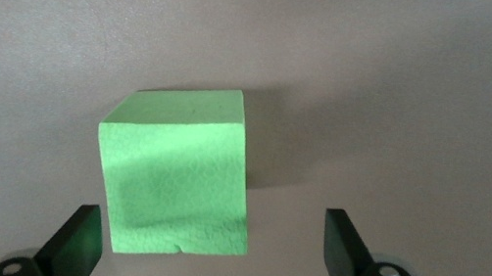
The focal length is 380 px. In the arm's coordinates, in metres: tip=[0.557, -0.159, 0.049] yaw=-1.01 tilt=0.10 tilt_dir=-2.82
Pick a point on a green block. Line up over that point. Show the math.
Green block: at (176, 174)
Where the gripper would land: (213, 227)
Gap right in the picture ≈ -0.015 m
Gap up in the picture ≈ 0.026 m
Picture right, in the arm's axes = (cos(yaw), sin(yaw)) = (cos(-1.01), sin(-1.01)) = (0.532, -0.847)
Picture up, in the arm's axes = (-sin(yaw), cos(yaw)) = (0.847, 0.532)
Move = gap right × picture right + gap up × picture up = -0.015 × (0.532, -0.847) + 0.026 × (0.847, 0.532) = (0.014, 0.027) m
Goal = tip + move = (0.557, -0.159) + (0.014, 0.027) = (0.571, -0.132) m
Length of the move = √(0.014² + 0.027²) = 0.030 m
Lined up already (within 0.02 m)? 0.030 ≥ 0.02, so no
